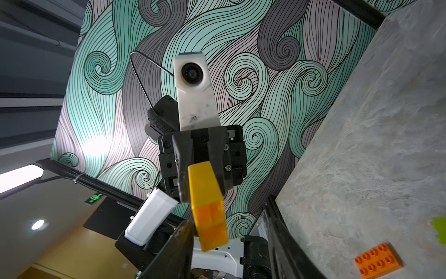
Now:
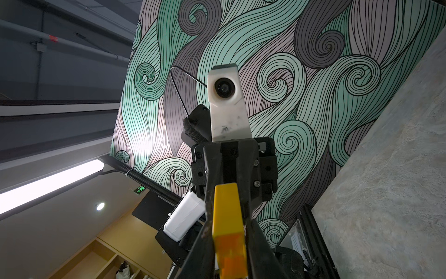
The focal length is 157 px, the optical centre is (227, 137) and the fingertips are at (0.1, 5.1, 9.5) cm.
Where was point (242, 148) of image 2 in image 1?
[212, 133]
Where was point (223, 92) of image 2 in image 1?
[191, 78]
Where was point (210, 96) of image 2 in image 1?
[177, 81]
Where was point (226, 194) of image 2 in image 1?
[201, 171]
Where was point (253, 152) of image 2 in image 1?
[223, 137]
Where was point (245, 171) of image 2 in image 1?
[217, 152]
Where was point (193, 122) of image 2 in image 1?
[158, 113]
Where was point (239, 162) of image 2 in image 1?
[210, 145]
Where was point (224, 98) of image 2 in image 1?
[191, 85]
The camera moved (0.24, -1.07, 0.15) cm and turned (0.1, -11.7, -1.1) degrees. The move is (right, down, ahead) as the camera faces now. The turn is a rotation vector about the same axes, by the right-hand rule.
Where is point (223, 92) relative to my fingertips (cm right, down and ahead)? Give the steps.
In image 1: (191, 78)
Lens distortion: small, but non-square pixels can throw off triangulation
Estimated depth: about 17.8 cm
Right of the camera: about -0.4 cm
Down from the camera: about -4.8 cm
From the fingertips = (right, down, depth) - fingertips = (-0.4, -4.8, 17.8) - (0.1, 5.1, 9.5) = (-0.5, -9.9, 8.3) cm
Would the fingertips close on that exact spot? no
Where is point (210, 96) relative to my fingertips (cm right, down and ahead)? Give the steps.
In image 1: (177, 81)
Lens distortion: small, but non-square pixels can throw off triangulation
Estimated depth: about 18.1 cm
Right of the camera: about -1.9 cm
Down from the camera: about -4.5 cm
From the fingertips = (right, down, depth) - fingertips = (-1.9, -4.5, 18.1) - (0.1, 5.1, 9.5) = (-2.0, -9.6, 8.6) cm
Would the fingertips close on that exact spot? no
